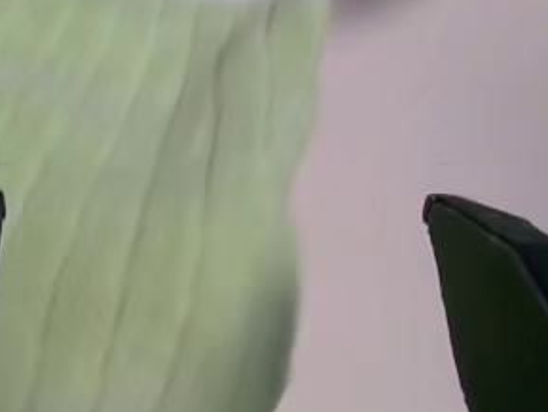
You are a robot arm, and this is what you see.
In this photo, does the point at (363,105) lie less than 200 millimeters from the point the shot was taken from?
No
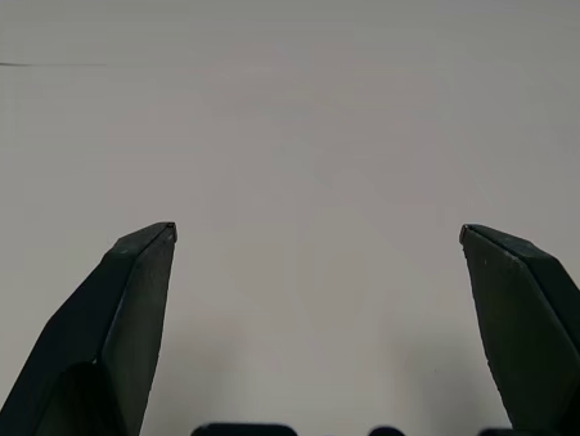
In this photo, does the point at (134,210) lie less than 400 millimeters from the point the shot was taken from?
Yes
